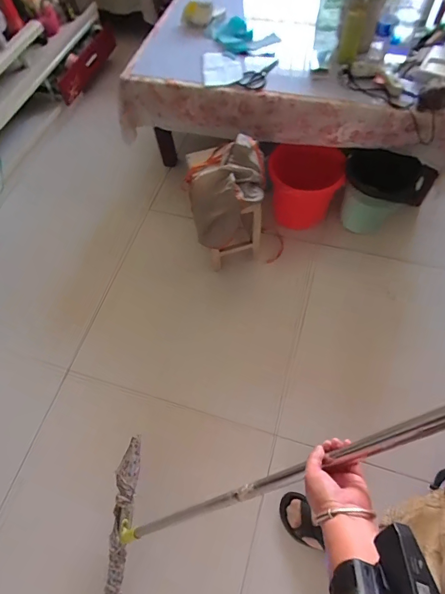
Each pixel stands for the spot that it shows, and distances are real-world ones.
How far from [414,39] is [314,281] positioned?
1020mm

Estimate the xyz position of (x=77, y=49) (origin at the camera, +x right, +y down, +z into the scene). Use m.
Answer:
(-0.899, -1.529, 2.208)

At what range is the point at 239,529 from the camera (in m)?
1.03

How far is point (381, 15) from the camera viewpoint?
4.542 ft

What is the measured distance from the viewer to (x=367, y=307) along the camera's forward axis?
65.22 inches

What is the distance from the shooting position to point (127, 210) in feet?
5.58

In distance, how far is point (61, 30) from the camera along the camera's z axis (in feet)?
7.07

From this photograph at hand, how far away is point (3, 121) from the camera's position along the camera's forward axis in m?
1.82

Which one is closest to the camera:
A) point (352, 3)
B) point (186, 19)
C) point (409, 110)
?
point (409, 110)

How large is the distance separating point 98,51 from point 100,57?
1.93 inches

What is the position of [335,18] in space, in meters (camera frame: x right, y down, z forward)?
(0.529, -1.303, 1.675)

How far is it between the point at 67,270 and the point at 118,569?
135.6cm

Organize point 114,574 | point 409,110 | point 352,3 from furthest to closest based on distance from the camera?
1. point 352,3
2. point 409,110
3. point 114,574

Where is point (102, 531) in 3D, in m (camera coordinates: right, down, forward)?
(-0.395, 0.774, 1.177)

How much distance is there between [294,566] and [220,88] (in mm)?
1631

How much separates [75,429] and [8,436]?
216 mm

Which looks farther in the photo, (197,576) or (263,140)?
(263,140)

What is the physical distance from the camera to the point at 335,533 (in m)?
0.39

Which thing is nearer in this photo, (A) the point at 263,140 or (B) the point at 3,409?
(B) the point at 3,409

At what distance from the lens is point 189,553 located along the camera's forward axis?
1.01m

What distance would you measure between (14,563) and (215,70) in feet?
6.08

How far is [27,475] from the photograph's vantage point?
116.1cm

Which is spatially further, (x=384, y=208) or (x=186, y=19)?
(x=186, y=19)
